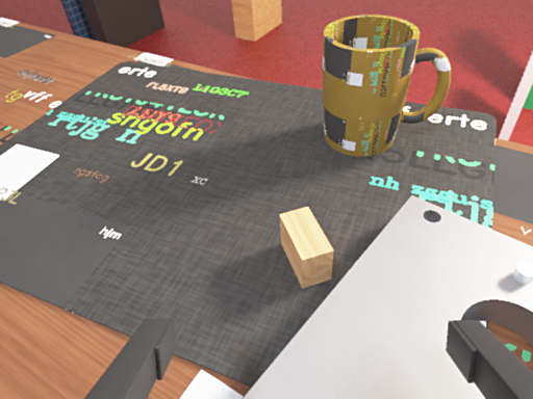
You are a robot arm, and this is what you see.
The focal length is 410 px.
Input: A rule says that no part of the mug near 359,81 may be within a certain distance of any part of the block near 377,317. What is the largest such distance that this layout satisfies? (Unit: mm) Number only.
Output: 74
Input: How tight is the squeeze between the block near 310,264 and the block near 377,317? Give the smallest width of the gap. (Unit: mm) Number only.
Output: 13
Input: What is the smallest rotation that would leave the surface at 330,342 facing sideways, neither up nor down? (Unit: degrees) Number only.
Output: 90
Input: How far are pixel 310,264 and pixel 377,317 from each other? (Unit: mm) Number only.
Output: 49
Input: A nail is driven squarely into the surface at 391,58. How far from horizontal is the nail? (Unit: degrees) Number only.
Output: 0
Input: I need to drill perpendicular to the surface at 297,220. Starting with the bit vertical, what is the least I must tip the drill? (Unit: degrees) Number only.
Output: 0
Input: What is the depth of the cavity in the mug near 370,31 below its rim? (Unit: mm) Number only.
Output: 89
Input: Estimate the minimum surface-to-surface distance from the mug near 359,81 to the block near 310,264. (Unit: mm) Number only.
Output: 98
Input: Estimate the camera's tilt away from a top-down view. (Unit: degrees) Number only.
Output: 47
